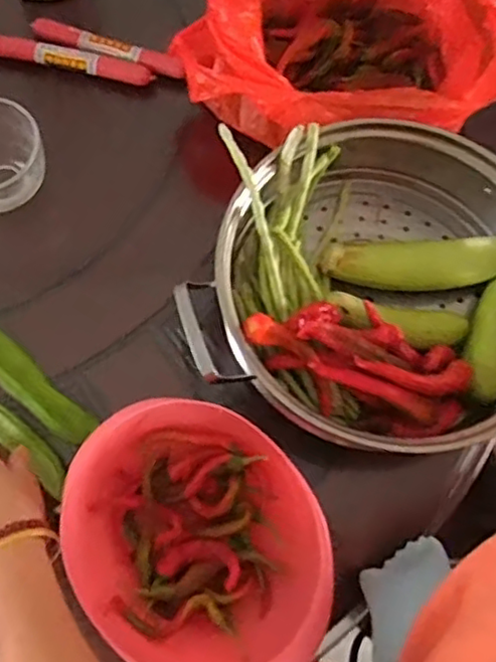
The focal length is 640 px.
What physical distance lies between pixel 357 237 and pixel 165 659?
0.411m

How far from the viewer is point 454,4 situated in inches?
24.36

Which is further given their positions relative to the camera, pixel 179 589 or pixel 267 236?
pixel 267 236

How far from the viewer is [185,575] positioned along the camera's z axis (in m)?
0.523

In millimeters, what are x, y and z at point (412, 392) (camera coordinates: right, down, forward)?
(134, 48, 555)

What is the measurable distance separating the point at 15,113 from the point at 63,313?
218 mm

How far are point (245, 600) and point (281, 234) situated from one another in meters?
0.303

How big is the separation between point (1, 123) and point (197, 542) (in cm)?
45.0

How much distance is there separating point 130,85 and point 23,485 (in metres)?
0.446

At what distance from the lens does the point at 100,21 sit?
0.791m

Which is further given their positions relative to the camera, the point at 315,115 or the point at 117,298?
the point at 117,298

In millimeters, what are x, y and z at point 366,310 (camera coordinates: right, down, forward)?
(104, -21, 588)

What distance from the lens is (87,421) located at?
583 millimetres

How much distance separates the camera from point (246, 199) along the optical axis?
1.881ft

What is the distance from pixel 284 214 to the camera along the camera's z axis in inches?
23.29

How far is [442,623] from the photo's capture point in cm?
43.4

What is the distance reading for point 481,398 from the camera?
0.600 meters

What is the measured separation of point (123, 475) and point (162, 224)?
0.300m

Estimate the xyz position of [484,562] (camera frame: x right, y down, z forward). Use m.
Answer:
(0.149, 0.146, 0.447)

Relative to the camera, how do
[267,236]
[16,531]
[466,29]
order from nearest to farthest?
1. [16,531]
2. [267,236]
3. [466,29]

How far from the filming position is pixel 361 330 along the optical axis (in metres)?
0.574

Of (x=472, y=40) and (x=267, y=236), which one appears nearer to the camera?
(x=267, y=236)

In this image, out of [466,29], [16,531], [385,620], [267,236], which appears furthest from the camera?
[466,29]
